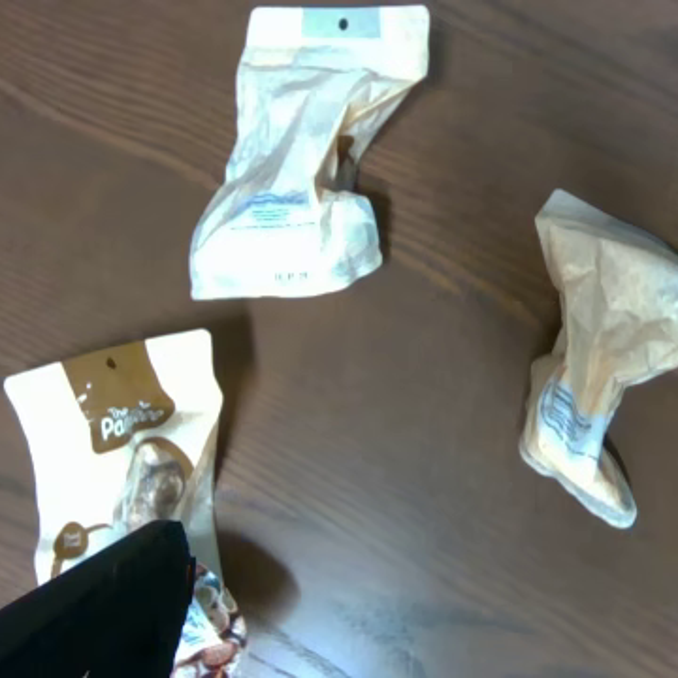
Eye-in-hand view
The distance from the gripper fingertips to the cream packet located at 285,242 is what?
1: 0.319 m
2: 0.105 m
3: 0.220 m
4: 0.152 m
1
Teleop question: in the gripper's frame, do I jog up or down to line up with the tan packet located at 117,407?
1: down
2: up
1
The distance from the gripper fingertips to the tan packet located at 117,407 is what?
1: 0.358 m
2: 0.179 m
1
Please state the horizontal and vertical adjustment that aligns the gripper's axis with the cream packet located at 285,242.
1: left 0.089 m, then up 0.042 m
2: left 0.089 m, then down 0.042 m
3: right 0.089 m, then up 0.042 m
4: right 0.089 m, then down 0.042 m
2
